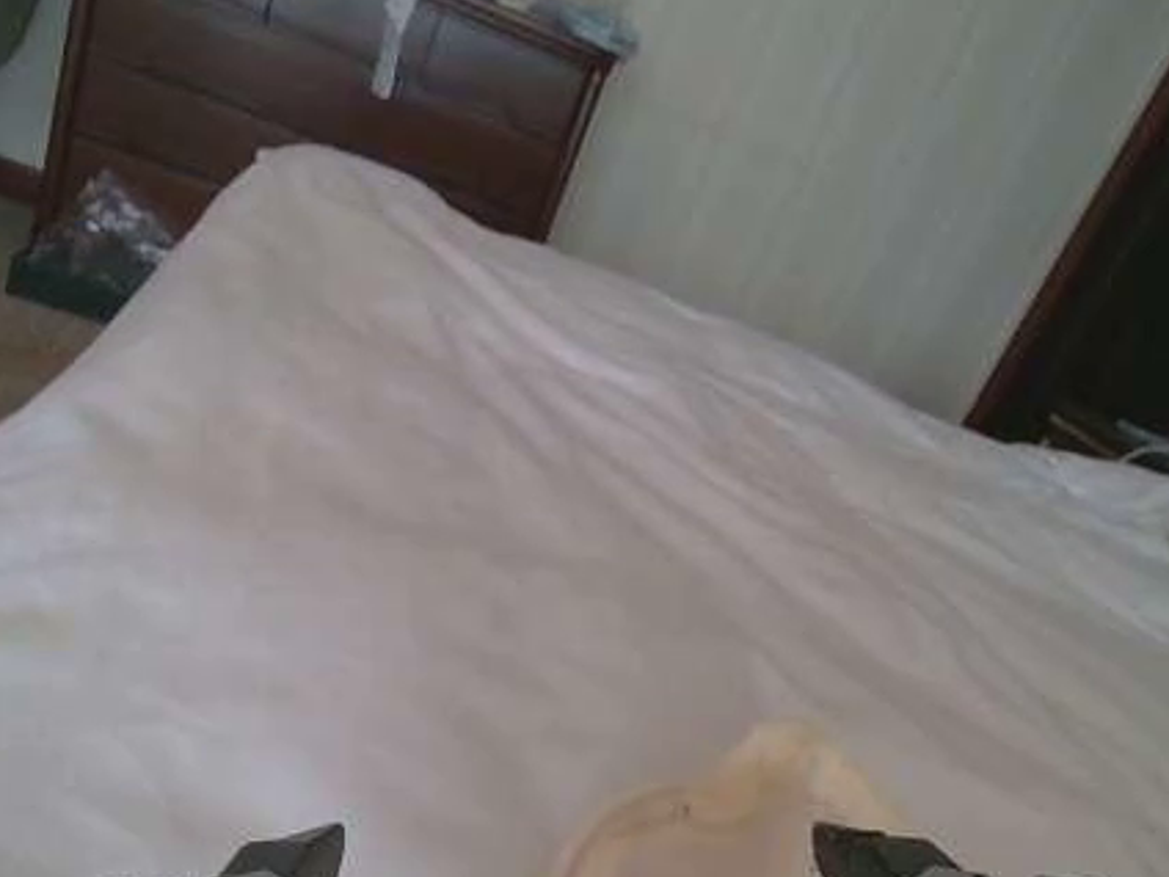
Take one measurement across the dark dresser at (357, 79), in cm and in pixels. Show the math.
True span: about 121.8 cm
Edge pixels: (61, 75), (601, 84)
Apparent span = sqrt((601 - 61)^2 + (84 - 75)^2) = 540 px
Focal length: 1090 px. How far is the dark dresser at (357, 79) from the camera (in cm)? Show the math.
Depth = focal length * true span / apparent span = 1090 * 121.8 / 540 = 245.9 cm
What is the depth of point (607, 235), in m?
3.166
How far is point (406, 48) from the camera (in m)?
2.441
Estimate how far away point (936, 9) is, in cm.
295.8
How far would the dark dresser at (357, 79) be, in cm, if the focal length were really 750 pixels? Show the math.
Depth = focal length * true span / apparent span = 750 * 121.8 / 540 = 169.2 cm
